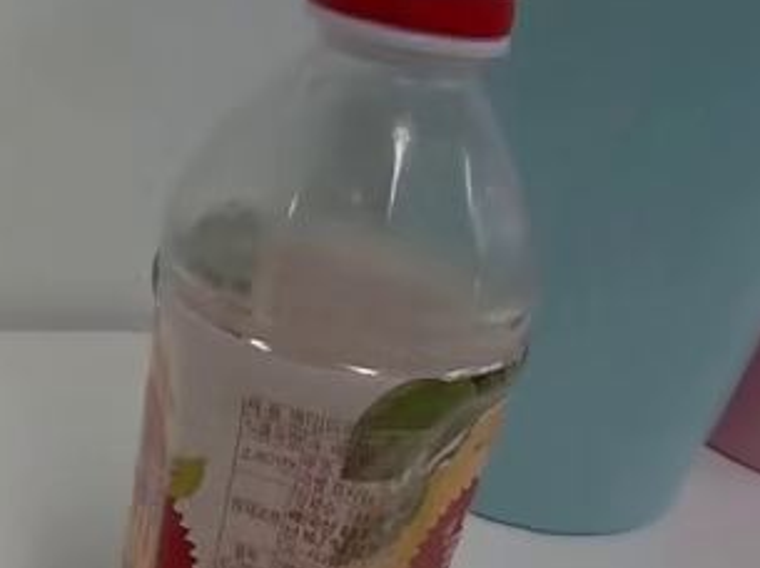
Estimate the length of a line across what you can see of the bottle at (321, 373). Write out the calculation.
Actual size ~ 6.2 cm
Edges: (151, 352), (507, 397)
Size in the image = sqrt((507 - 151)**2 + (397 - 352)**2) = 359 px
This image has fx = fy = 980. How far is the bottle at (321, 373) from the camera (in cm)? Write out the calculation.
Depth = focal length * actual size / size in the image = 980 * 6.2 / 359 = 16.9 cm
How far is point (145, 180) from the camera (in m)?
0.409
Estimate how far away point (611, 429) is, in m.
0.339
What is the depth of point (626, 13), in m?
0.272
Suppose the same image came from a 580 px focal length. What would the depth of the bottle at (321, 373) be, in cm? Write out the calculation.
Depth = focal length * actual size / size in the image = 580 * 6.2 / 359 = 10.0 cm
